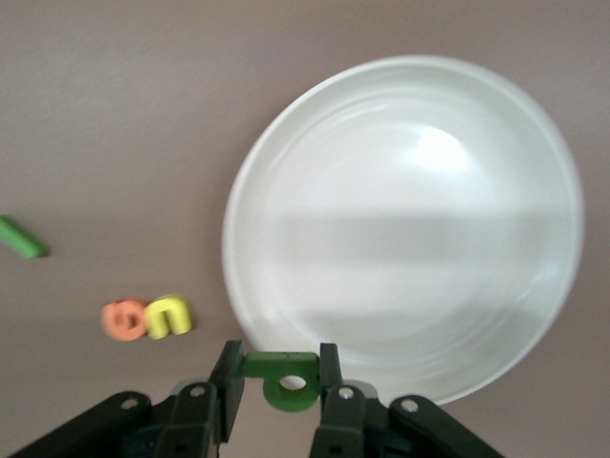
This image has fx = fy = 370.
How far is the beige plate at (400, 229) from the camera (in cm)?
21.4
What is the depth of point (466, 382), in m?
0.228
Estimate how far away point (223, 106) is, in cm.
20.9
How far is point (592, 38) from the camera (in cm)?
21.3
